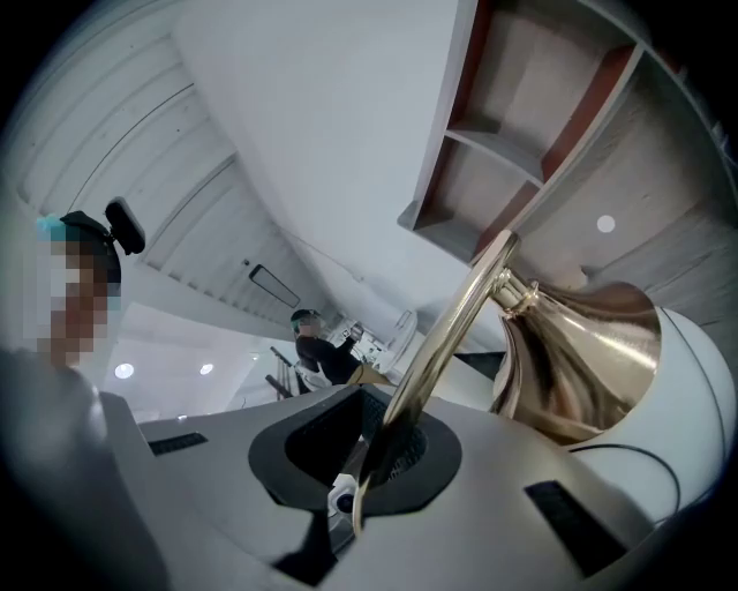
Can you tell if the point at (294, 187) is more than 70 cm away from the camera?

yes

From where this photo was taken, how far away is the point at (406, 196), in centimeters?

It's about 61.2 cm away.

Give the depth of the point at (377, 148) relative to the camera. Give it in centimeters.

Roughly 49.8 cm from the viewpoint.

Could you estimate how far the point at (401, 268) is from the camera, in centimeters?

107.6 cm or so.

